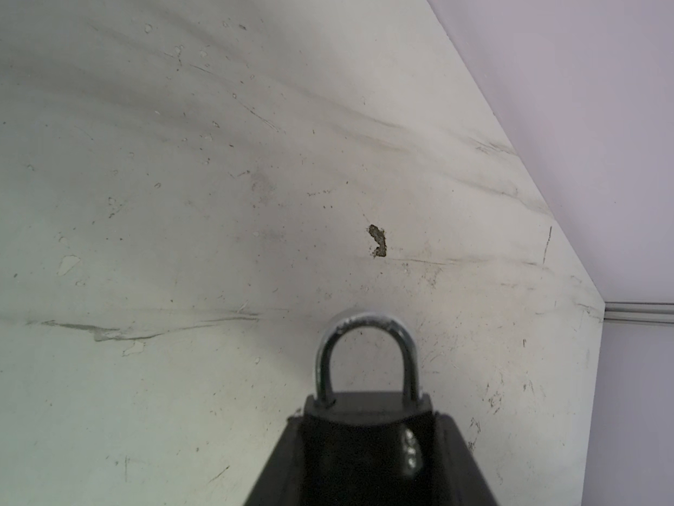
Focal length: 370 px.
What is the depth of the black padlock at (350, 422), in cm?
8.5
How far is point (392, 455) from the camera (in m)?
0.08
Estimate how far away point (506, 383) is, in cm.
47.7
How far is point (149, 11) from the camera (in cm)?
23.4
